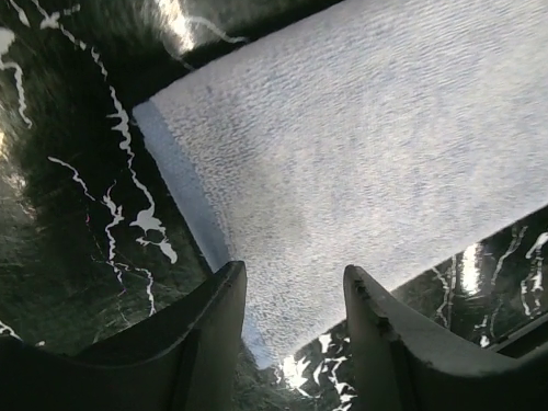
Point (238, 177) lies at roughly 5.7 in from the camera.
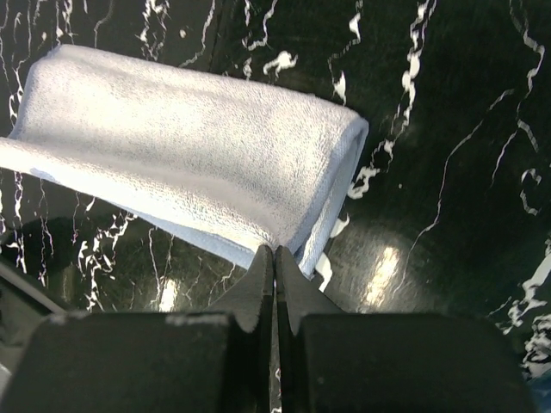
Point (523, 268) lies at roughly 7.0 in from the camera.
